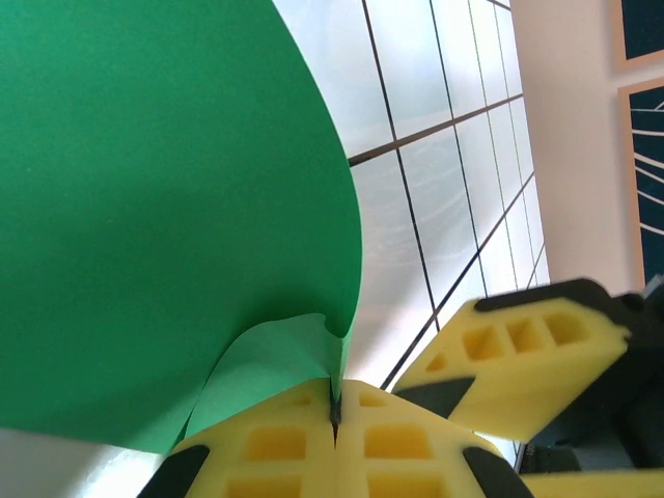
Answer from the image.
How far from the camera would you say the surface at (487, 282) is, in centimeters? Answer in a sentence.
From the viewpoint of this photo, the surface at (487, 282) is 33.1 centimeters away.
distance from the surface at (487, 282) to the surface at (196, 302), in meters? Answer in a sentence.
The direct distance between the surface at (487, 282) and the surface at (196, 302) works out to 0.278 meters.
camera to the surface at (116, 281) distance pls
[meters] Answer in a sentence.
From where the picture was taken, the surface at (116, 281) is about 0.090 meters away.
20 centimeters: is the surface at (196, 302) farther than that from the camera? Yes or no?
no
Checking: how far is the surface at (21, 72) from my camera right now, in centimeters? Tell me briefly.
The surface at (21, 72) is at a depth of 7.7 centimeters.
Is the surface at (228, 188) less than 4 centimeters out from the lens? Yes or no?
no
